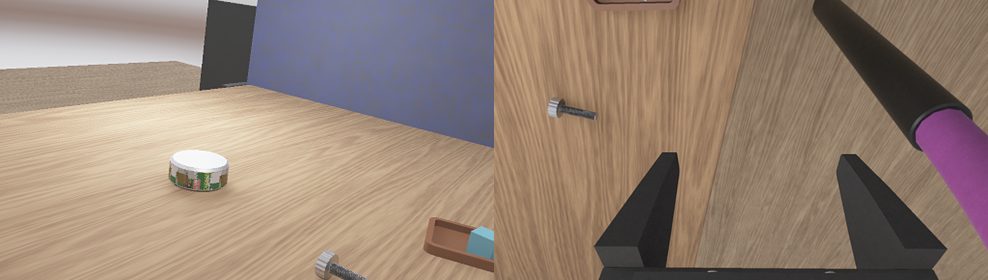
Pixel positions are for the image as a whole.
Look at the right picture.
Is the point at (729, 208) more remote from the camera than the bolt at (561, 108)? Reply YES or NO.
YES
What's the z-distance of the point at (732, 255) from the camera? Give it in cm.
197.0 cm
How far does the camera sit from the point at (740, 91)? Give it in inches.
50.0 in
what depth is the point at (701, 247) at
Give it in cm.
191.7 cm
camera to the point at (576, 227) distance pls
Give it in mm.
622 mm
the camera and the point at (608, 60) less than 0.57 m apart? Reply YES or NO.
YES
